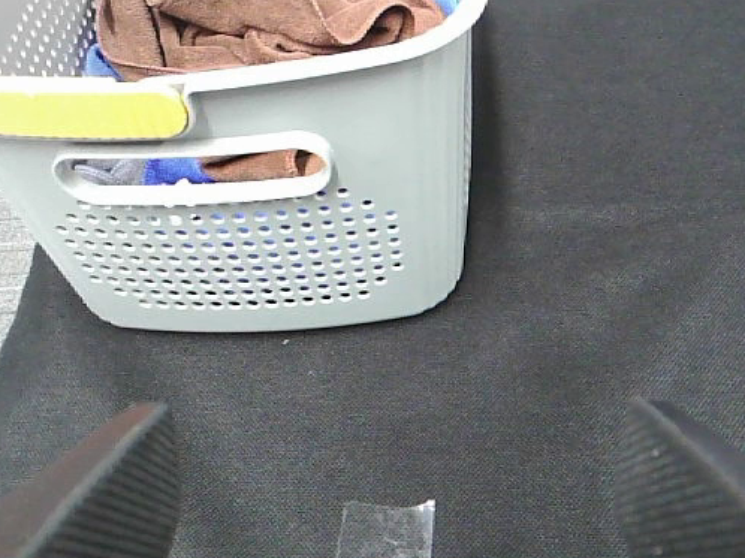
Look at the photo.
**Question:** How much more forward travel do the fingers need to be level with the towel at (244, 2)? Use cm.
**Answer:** ~38.2 cm

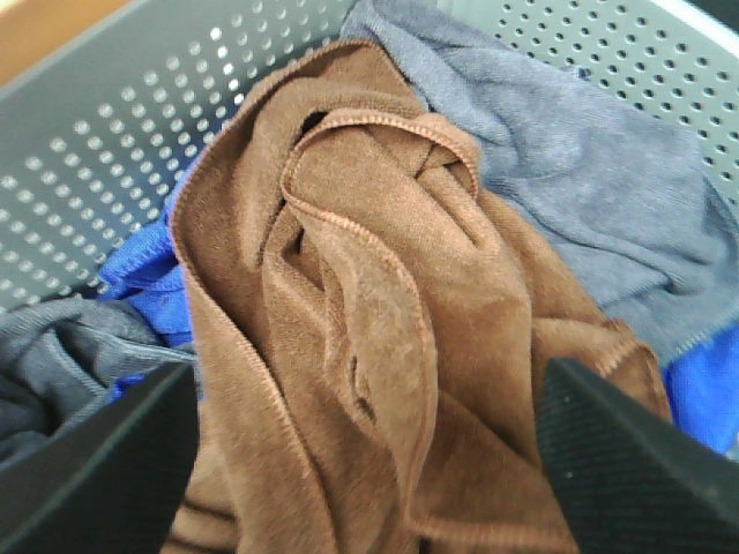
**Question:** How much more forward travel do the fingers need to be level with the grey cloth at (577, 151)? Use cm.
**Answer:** ~18.2 cm

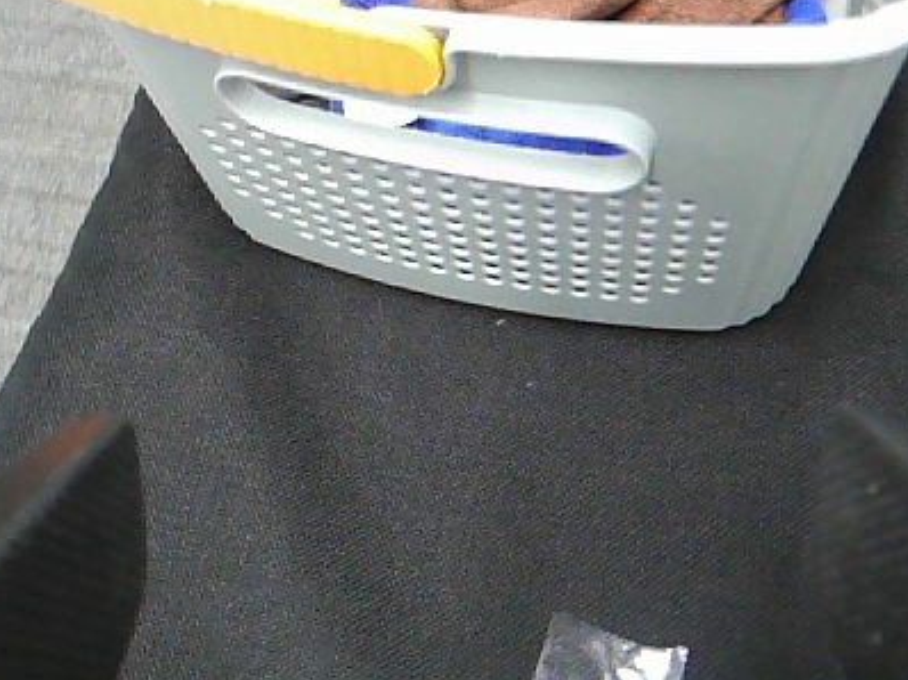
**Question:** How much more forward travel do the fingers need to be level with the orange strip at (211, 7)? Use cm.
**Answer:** ~16.8 cm

